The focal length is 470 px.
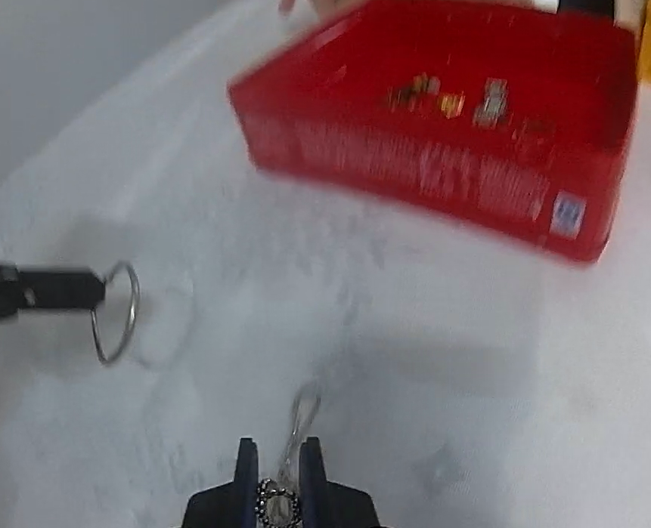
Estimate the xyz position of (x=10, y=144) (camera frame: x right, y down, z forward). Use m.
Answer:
(-0.792, -0.343, 0.975)

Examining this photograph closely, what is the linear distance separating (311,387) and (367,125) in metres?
0.142

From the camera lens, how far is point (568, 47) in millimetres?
333

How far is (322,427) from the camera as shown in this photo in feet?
0.619

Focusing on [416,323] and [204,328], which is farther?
[204,328]

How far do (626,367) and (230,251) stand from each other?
0.226 m

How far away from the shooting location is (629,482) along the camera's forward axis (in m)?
0.141

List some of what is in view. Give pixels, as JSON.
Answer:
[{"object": "silver chain necklace", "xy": [287, 512]}]

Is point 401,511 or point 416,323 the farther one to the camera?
point 416,323

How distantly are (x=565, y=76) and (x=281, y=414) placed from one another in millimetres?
370

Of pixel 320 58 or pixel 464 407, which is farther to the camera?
pixel 320 58

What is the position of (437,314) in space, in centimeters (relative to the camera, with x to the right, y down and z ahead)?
(5.4, 2.3, 21.7)

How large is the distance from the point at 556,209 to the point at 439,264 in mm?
69

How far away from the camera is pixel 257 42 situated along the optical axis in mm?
558

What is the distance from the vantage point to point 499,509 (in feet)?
0.487

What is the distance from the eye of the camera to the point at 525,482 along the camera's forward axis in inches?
6.05

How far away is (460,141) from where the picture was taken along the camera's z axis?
0.218 meters

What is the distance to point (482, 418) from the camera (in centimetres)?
17.7
